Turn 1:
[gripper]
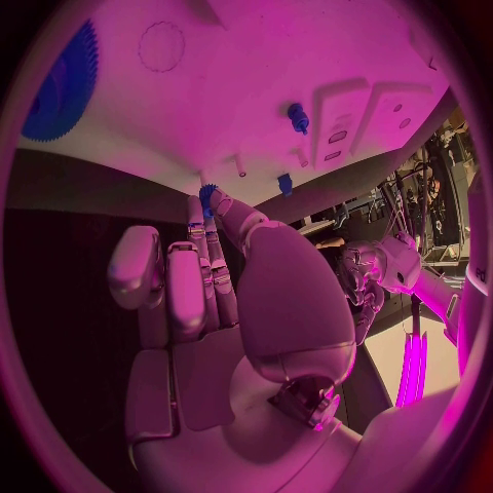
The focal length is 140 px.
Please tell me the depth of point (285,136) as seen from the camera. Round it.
Depth: 12 centimetres.

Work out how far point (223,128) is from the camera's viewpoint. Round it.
It's 9 centimetres away.

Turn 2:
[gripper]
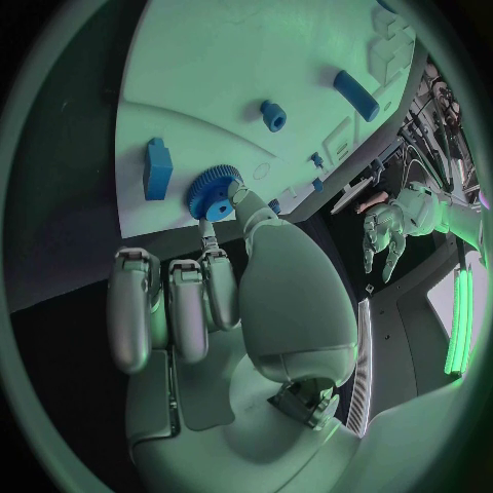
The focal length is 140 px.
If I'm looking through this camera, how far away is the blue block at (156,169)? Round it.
Roughly 6 centimetres from the viewpoint.

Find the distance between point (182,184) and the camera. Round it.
Depth: 11 centimetres.

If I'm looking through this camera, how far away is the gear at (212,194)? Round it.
Close to 12 centimetres.

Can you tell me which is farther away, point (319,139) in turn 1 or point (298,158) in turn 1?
Point (298,158) in turn 1 lies farther out.

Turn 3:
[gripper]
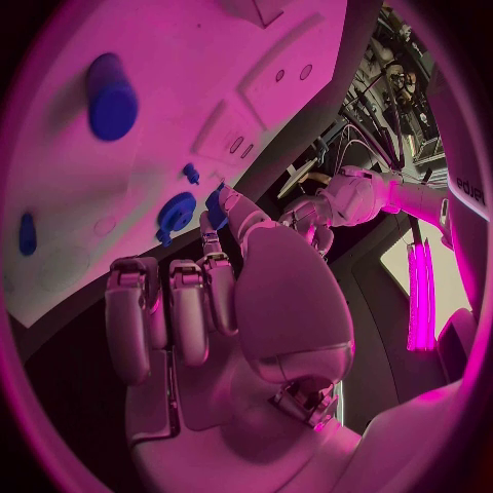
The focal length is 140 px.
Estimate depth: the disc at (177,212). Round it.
I'd estimate 17 centimetres.

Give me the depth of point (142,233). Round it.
Approximately 16 centimetres.

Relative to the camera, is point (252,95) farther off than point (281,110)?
No.

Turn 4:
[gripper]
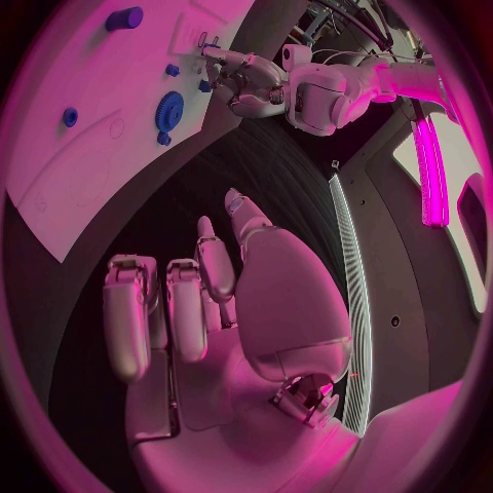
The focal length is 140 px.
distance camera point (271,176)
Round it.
It's about 116 centimetres away.

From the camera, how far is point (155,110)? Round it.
Point (155,110) sits about 15 centimetres away.

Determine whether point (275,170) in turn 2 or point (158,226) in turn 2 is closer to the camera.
Point (158,226) in turn 2 is closer to the camera.

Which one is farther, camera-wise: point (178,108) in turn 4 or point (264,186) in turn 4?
Point (264,186) in turn 4 sits farther back.

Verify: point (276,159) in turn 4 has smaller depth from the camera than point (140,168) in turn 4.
No.

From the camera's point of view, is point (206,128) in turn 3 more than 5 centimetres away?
Yes.

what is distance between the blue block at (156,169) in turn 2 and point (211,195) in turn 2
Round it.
My estimate is 6 centimetres.

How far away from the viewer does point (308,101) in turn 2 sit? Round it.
About 8 centimetres from the camera.

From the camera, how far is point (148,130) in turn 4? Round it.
Its depth is about 16 centimetres.

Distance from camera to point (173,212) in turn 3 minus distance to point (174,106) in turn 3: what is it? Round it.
9 centimetres, approximately.

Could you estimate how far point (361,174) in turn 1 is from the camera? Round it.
Looks like 25 centimetres.

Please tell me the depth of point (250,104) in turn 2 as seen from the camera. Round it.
The camera is 7 centimetres from point (250,104) in turn 2.

